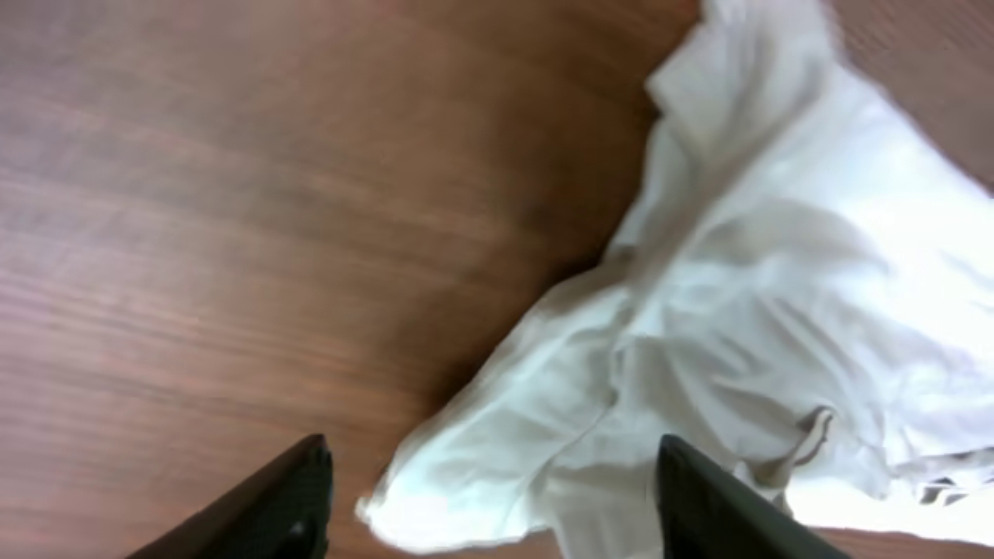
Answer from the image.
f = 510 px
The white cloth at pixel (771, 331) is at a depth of one hundred eighty-three millimetres.
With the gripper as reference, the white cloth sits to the right.
